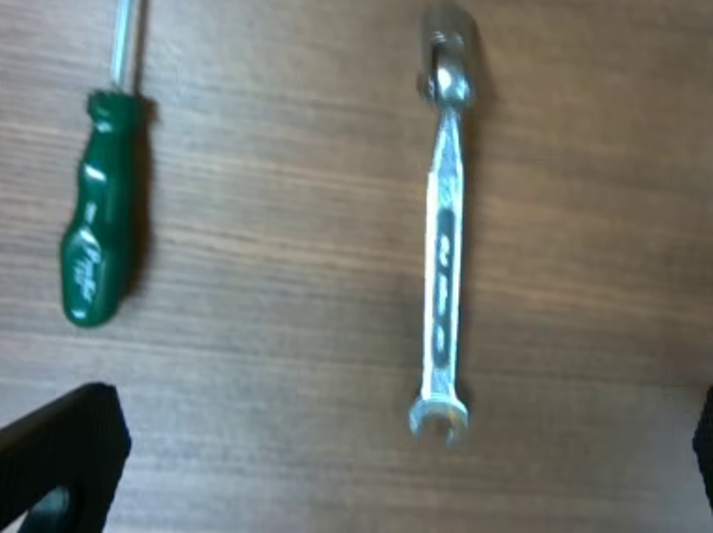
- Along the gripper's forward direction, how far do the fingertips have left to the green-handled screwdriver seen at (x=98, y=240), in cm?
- about 8.7 centimetres
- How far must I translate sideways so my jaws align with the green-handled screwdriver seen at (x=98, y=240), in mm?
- left: 96 millimetres
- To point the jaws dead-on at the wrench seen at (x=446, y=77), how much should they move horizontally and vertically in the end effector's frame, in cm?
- right: 0.9 centimetres, then up: 2.8 centimetres
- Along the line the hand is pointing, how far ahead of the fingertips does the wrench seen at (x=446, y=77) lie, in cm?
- about 9.6 centimetres
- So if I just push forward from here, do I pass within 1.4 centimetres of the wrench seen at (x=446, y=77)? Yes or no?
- no
